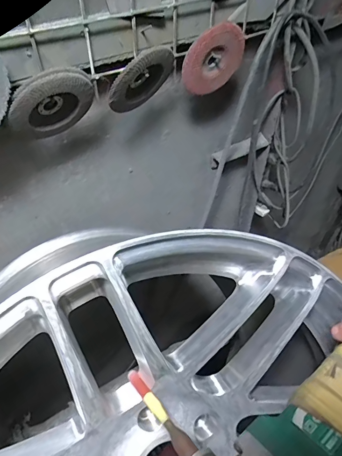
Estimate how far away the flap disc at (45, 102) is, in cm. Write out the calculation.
Edge pixels: (11, 102), (93, 102)
True size ≈ 8.4 cm
Apparent size = 93 - 11 = 82 px
Focal length ≈ 340 px
Distance = focal length × true size / apparent size = 340 × 8.4 / 82 = 34.8 cm
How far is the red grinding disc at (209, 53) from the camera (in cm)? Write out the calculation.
Edge pixels: (239, 27), (187, 90)
True size ≈ 10.4 cm
Apparent size = √((239 - 187)² + (90 - 27)²) = 82 px
Distance = focal length × true size / apparent size = 340 × 10.4 / 82 = 43.1 cm
